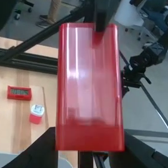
What's the minimum gripper opening that fits around the red block at 90,90? I need it in inches. Tell me briefly. -> Best guess: 1.0 inches.
Tell me the actual length of the red block at 90,90. I need it in inches. Tell me briefly. -> It comes to about 2.1 inches.
the depth at the red block at 90,90? I need it in inches. Tell me briefly. -> It's 2.9 inches away.
